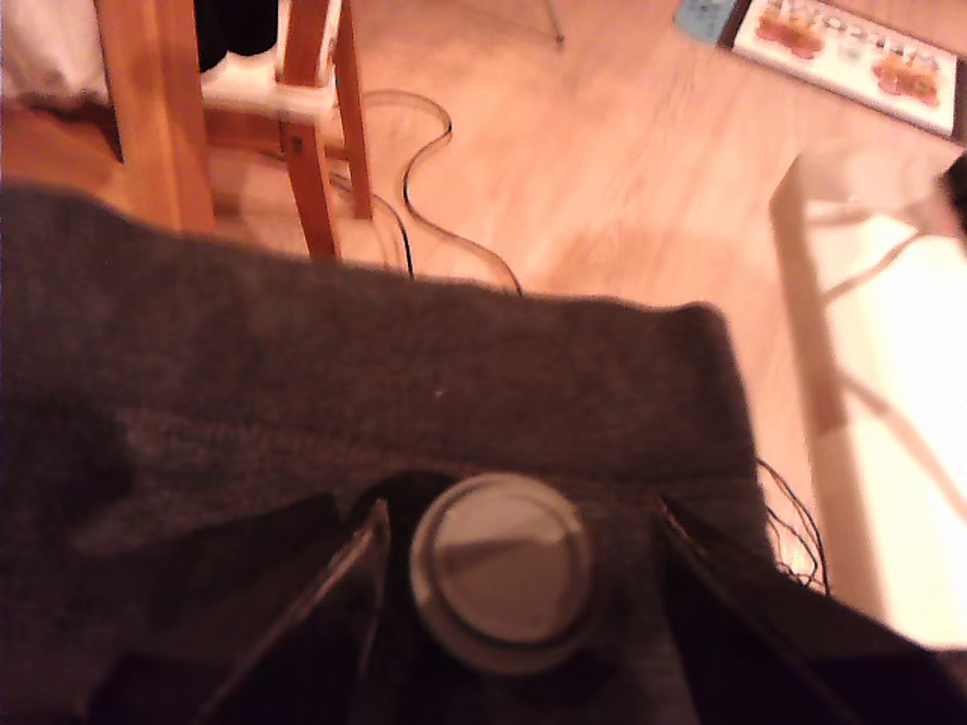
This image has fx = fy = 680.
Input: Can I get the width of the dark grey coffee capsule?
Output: around 3.4 centimeters
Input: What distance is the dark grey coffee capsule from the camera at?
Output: around 12.0 centimeters
